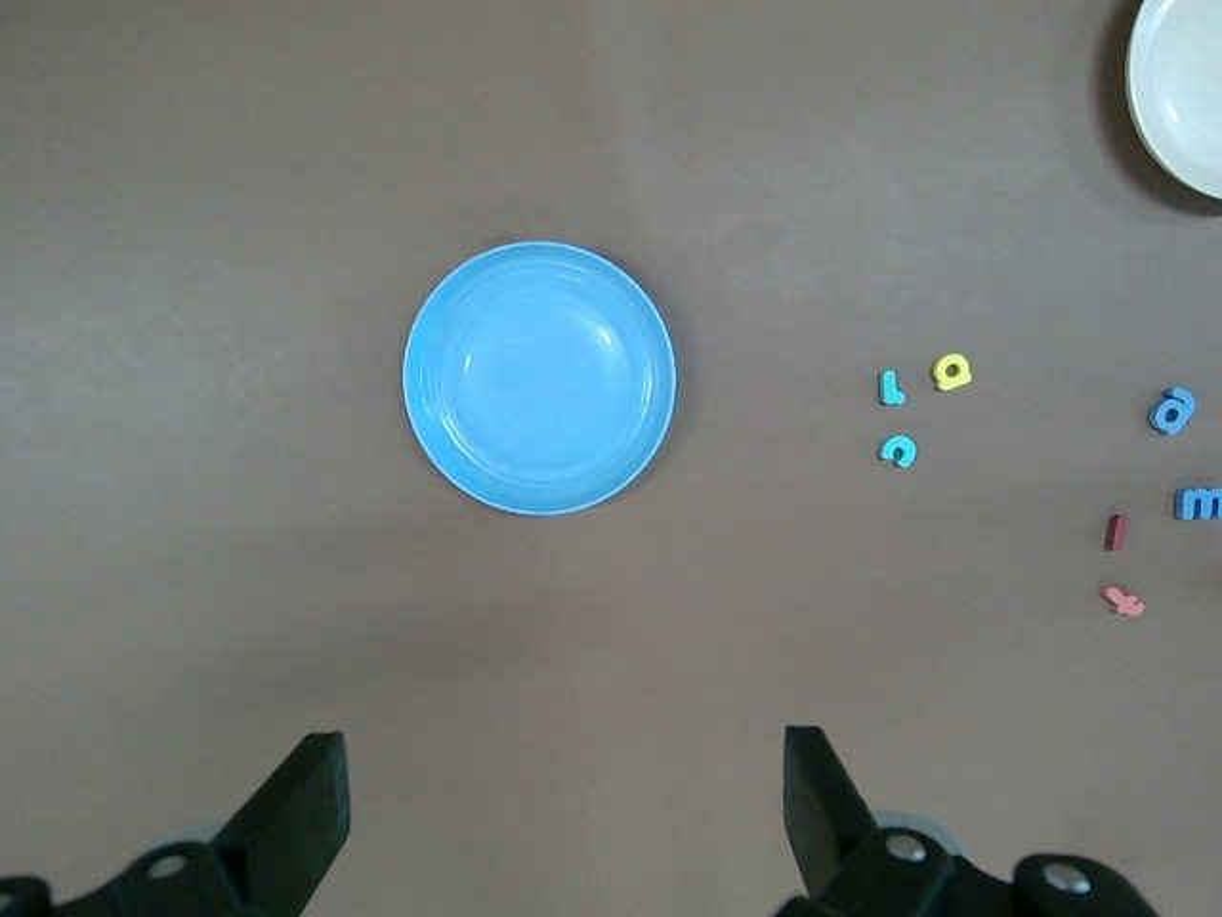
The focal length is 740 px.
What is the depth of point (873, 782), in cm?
60.6
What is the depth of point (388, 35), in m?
0.52
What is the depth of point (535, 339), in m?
0.55
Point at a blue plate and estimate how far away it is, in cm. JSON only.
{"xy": [539, 377], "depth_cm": 55.1}
